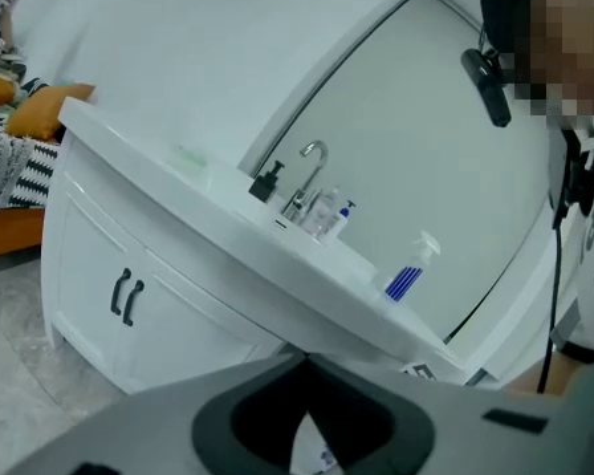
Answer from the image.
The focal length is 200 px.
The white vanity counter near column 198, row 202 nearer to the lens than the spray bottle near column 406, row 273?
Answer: yes
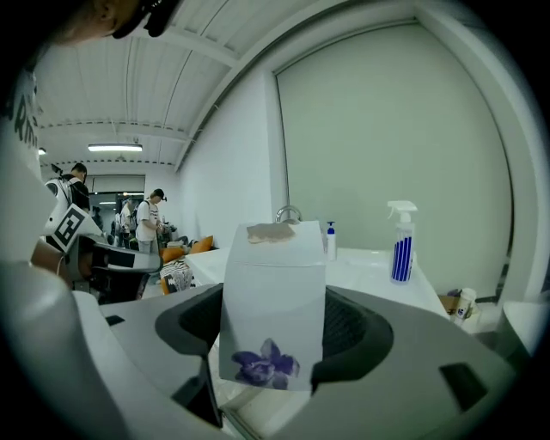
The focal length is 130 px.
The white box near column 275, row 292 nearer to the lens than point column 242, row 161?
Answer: yes
